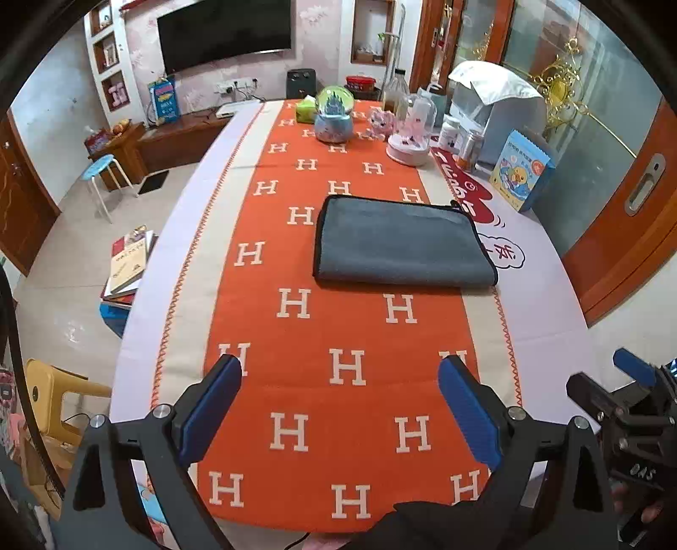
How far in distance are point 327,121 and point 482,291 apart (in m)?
0.525

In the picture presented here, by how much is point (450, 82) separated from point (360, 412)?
963 millimetres

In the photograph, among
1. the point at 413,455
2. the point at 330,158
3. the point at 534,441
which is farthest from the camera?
the point at 330,158

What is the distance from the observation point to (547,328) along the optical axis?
1.168 ft

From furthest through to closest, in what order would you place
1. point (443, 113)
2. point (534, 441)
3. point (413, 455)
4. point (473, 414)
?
point (443, 113) → point (413, 455) → point (473, 414) → point (534, 441)

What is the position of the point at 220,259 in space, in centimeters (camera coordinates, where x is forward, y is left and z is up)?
(39.8, 19.2, 4.6)

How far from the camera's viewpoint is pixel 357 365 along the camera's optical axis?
0.321 m

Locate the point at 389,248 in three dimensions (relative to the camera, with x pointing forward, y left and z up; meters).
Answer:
(0.403, -0.083, 0.060)

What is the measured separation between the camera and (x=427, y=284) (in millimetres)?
375

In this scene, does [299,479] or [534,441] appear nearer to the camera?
[534,441]

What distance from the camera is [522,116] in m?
0.448

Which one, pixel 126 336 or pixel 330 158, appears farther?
pixel 330 158

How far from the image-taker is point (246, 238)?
423 mm

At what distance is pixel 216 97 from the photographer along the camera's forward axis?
1.648m

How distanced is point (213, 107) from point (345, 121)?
200.5 cm

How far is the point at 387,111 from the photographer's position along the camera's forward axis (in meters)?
0.634

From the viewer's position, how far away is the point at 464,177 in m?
0.571

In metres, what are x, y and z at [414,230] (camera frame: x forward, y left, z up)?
(0.433, -0.135, 0.098)

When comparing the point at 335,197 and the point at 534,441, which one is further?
the point at 335,197

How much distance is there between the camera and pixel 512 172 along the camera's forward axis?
1.605 ft

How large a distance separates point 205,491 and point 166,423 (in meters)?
0.281

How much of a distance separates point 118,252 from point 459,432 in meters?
0.981

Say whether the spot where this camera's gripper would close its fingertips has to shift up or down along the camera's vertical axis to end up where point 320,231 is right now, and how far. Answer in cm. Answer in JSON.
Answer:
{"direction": "up", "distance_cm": 12.3}

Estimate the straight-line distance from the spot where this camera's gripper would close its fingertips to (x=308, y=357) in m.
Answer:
0.204

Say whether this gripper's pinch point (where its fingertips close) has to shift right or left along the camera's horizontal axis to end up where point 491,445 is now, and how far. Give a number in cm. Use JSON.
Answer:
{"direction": "right", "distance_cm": 4.9}

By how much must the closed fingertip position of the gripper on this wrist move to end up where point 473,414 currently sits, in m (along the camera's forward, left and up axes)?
(-0.054, -0.050, -0.012)

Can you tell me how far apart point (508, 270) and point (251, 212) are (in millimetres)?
500
